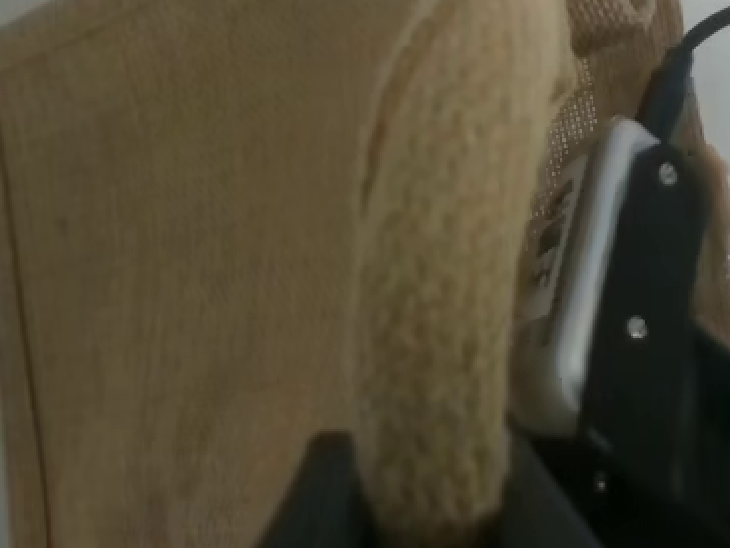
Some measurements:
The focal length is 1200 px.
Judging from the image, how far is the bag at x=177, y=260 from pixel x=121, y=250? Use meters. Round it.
0.03

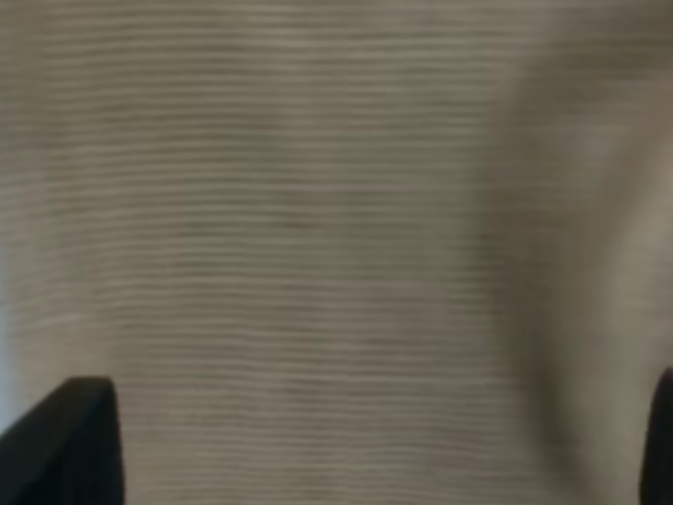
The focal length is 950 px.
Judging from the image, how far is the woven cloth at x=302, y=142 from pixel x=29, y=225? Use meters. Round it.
0.05

